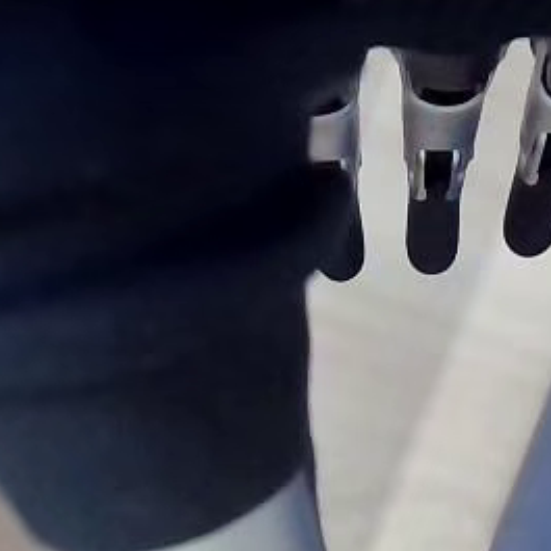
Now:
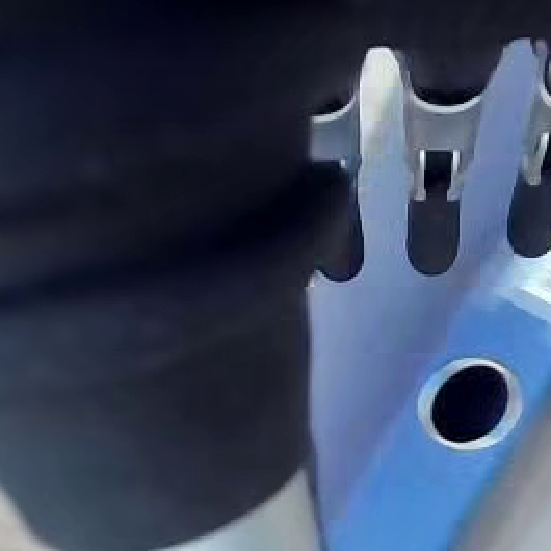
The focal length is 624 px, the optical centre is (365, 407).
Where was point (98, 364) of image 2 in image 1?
on the gripper
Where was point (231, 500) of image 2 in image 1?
on the gripper
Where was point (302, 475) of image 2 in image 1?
on the gripper
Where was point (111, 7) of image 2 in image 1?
on the gripper
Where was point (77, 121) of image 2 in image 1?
on the gripper
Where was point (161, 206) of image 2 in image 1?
on the gripper
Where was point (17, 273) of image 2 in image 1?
on the gripper
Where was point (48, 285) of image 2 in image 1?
on the gripper
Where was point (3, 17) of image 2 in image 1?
on the gripper
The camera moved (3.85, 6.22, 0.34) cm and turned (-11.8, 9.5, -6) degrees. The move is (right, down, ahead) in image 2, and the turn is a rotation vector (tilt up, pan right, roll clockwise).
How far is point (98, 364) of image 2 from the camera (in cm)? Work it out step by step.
Same point in image 1: it moves with the camera, so can't triangulate
Estimated depth ~ 4.8 cm
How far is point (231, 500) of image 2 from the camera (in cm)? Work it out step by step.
Same point in image 1: it moves with the camera, so can't triangulate
Estimated depth ~ 6.1 cm
